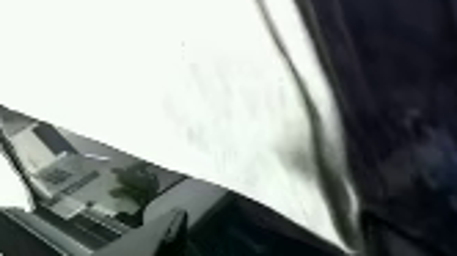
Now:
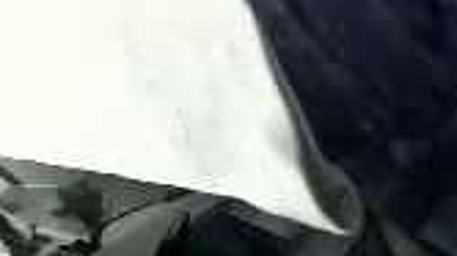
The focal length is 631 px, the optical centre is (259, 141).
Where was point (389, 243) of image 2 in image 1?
on the gripper
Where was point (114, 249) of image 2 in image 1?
on the gripper
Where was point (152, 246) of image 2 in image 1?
on the gripper
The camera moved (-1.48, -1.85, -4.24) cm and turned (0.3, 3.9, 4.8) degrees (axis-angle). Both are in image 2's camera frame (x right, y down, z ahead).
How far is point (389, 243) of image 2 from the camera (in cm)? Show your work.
In image 1: it moves with the camera, so can't triangulate
Depth by eye ≈ 13.9 cm
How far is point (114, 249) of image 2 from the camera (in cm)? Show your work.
In image 1: it moves with the camera, so can't triangulate
Depth by eye ≈ 13.4 cm
